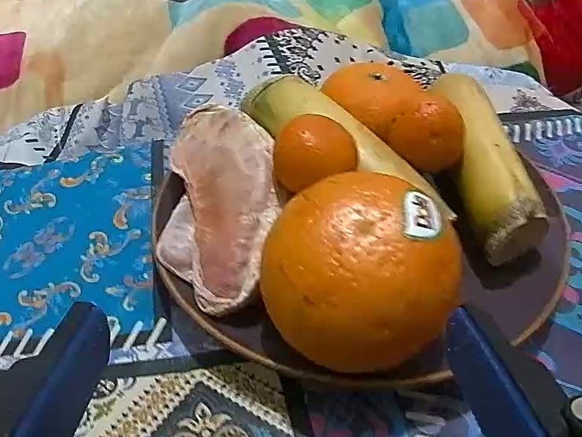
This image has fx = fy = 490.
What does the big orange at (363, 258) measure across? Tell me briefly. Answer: roughly 61 millimetres
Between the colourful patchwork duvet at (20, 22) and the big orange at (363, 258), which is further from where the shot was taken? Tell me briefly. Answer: The colourful patchwork duvet lies farther out.
